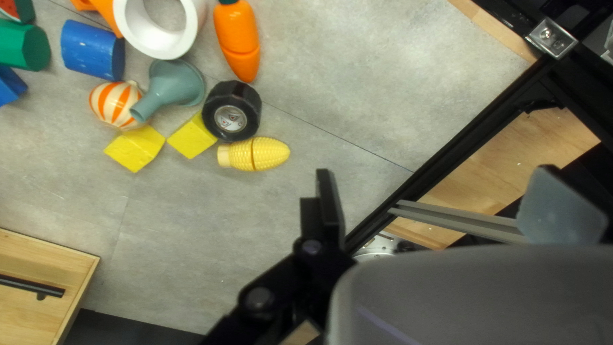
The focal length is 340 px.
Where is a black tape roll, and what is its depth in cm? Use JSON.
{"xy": [230, 111], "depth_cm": 32.9}
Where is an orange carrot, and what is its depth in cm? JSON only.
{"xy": [239, 38], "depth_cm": 27.9}
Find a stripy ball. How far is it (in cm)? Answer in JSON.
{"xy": [115, 102], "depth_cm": 30.9}
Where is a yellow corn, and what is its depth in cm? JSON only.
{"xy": [255, 154], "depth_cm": 36.2}
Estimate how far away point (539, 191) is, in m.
0.141
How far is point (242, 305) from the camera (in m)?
0.094
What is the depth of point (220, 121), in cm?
33.9
